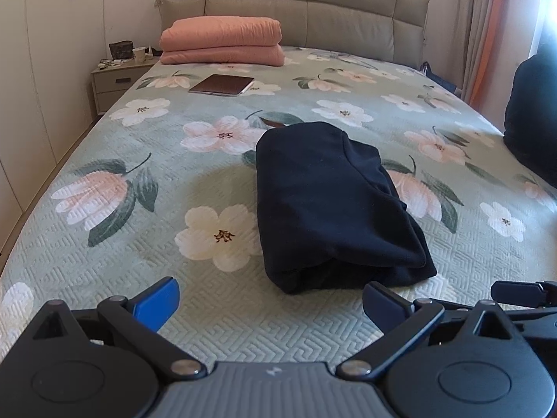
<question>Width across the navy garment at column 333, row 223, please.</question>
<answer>around 0.188 meters</answer>
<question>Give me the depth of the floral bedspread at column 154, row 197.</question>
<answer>around 0.450 meters</answer>
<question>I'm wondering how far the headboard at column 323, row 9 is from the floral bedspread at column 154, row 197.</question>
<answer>around 1.832 meters</answer>
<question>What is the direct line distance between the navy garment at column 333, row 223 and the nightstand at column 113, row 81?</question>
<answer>around 1.947 meters</answer>
